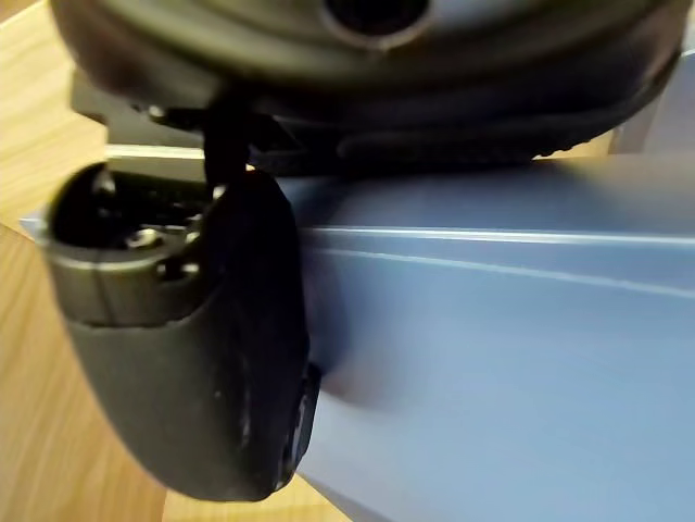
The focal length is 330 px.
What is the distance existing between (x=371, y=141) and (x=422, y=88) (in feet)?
0.056

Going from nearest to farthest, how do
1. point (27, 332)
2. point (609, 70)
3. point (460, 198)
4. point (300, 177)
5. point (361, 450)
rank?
1. point (609, 70)
2. point (460, 198)
3. point (300, 177)
4. point (361, 450)
5. point (27, 332)

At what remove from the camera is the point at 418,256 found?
2.37 inches

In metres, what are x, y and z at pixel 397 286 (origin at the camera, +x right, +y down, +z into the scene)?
(0.009, 0.004, 0.065)

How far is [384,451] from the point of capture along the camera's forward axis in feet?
0.362

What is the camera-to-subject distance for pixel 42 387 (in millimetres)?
279

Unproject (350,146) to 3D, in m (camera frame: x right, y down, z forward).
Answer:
(-0.001, -0.024, 0.065)

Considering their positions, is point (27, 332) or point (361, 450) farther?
point (27, 332)

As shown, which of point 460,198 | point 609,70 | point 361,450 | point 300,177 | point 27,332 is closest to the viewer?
point 609,70

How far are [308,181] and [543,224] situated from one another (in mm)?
57

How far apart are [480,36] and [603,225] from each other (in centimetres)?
3.1

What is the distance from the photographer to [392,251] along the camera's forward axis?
0.208 ft

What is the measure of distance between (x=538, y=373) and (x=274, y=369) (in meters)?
0.053

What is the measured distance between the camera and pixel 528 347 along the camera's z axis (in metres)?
0.062

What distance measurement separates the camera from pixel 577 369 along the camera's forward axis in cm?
6.1

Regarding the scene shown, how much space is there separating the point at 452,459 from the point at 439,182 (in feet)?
0.264

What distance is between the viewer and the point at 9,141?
0.880ft

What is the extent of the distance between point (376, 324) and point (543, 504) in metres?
0.064

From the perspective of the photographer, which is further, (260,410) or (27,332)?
(27,332)

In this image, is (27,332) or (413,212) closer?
(413,212)

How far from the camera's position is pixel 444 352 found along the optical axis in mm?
73

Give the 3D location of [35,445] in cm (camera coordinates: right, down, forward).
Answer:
(-26.3, 14.7, 26.3)

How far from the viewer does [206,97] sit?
48 millimetres
